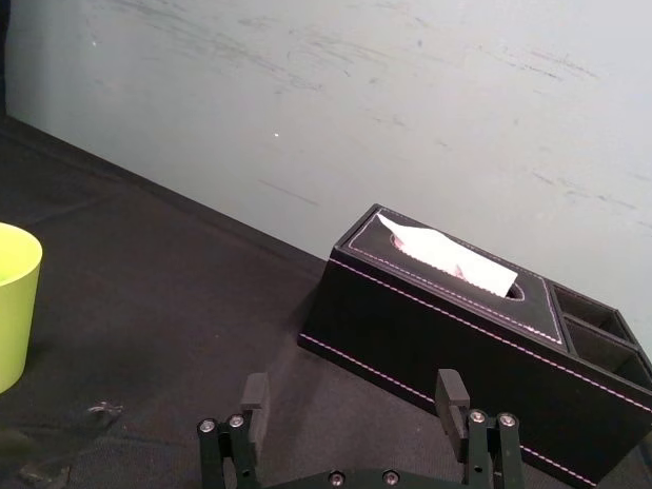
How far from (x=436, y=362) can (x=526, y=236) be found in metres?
0.42

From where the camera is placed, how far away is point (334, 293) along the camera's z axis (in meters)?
0.31

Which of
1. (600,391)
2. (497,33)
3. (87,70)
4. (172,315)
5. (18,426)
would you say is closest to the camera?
(18,426)

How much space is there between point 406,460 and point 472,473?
0.517ft

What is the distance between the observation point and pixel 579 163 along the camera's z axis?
1.902 feet

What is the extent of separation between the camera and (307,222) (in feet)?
2.48

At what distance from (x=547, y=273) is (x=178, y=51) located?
0.72m

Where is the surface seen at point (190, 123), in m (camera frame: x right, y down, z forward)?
(-0.251, -0.222, 0.767)

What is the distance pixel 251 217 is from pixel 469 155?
403 mm

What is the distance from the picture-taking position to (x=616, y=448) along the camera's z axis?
27.4cm

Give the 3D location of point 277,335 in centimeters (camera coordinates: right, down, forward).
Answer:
(-4.0, 7.5, 34.1)

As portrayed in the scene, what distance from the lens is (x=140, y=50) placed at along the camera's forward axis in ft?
2.46

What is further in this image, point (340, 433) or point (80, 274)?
point (80, 274)

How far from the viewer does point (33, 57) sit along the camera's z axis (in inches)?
32.75

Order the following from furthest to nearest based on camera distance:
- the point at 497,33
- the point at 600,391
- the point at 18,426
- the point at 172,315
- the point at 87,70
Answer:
the point at 87,70 > the point at 497,33 > the point at 172,315 > the point at 600,391 > the point at 18,426

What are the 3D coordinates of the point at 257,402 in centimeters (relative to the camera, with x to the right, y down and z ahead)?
(-2.6, 6.0, 15.6)

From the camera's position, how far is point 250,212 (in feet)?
2.59

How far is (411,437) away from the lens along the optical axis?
290 millimetres

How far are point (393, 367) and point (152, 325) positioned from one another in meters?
0.18

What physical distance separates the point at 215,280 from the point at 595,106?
537 millimetres

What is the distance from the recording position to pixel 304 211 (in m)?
0.75

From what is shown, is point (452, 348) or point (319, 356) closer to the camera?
point (452, 348)

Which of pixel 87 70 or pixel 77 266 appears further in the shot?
pixel 87 70
